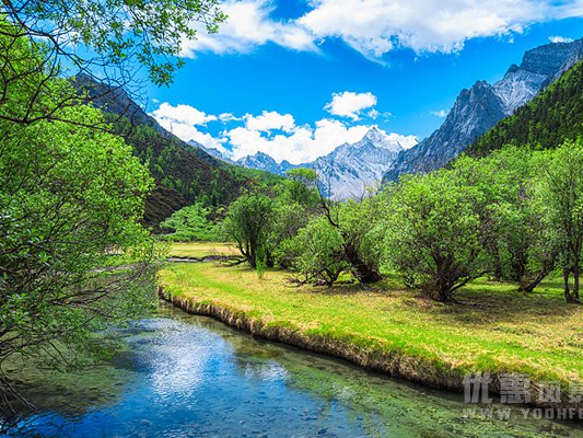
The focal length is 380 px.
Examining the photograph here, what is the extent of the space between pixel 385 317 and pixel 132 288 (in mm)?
17907

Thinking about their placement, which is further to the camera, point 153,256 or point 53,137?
point 153,256

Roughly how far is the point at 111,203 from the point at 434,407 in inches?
615

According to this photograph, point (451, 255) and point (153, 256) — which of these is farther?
point (451, 255)

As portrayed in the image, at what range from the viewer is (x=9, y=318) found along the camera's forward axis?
380 inches

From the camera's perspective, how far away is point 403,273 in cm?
3255

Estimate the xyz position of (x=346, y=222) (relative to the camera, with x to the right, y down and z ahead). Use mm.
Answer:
(6225, 445, 43270)

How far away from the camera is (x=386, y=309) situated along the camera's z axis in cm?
3023

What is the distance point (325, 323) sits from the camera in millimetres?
25245

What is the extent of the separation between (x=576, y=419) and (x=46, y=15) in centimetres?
2077

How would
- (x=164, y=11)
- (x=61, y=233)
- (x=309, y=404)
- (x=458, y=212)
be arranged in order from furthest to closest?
1. (x=458, y=212)
2. (x=309, y=404)
3. (x=61, y=233)
4. (x=164, y=11)

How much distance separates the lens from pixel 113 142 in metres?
17.3

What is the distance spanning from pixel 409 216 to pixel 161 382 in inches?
833

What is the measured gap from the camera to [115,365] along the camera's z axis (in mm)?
21443

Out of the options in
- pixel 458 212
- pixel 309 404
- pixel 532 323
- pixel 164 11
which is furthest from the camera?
pixel 458 212

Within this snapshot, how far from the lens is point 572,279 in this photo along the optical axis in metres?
50.3

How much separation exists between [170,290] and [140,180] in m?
27.1

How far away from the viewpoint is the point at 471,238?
2763cm

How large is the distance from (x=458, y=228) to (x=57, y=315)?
25.7m

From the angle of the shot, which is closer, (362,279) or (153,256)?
(153,256)

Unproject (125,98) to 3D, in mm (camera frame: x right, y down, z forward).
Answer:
(-3427, -2497, 8085)

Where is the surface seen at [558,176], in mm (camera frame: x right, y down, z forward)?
(21466, -3375, 30141)

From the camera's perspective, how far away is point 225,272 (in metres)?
61.2
